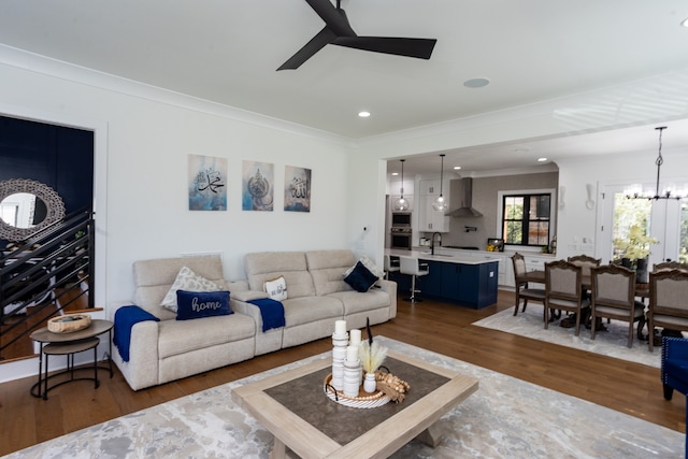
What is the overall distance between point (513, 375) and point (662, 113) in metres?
2.75

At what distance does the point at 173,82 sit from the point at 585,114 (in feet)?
13.7

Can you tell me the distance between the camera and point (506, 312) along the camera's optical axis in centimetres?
580

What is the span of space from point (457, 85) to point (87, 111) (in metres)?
3.58

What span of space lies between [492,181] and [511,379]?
6.04 metres

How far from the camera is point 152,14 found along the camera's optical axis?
235 cm

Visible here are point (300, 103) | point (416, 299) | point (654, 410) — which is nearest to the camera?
point (654, 410)

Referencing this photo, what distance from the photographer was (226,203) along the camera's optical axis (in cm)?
443

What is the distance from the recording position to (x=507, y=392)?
9.96 feet

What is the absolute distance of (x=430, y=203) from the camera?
29.6 ft

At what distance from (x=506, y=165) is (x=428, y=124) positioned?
360 centimetres

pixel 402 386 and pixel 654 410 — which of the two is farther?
pixel 654 410

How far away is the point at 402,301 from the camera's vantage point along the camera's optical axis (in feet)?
21.2

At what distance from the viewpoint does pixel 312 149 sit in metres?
5.43

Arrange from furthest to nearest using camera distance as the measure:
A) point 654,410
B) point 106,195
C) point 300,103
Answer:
point 300,103
point 106,195
point 654,410

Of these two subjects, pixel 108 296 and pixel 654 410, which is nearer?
pixel 654 410

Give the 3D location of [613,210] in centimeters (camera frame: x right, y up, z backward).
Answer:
(491, 35, -642)

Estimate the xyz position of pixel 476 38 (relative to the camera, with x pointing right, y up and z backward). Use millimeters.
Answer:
(965, 1391, -2559)

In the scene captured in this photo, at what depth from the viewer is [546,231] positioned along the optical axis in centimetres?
768

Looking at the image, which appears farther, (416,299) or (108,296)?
(416,299)

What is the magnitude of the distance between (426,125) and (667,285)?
3.36 m

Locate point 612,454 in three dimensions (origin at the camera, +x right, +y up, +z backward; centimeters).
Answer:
(171, -143, -225)

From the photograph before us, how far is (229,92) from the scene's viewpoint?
3830 mm
